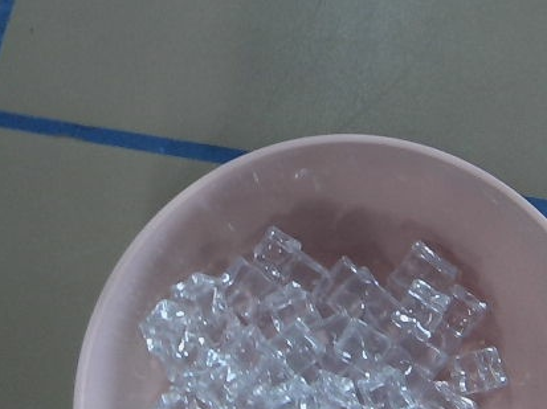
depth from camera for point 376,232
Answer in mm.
300
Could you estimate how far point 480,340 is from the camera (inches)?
11.5
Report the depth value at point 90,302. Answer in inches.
13.0
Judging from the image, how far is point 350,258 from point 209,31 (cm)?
15.8
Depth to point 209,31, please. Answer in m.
0.358
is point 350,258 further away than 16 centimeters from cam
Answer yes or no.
yes
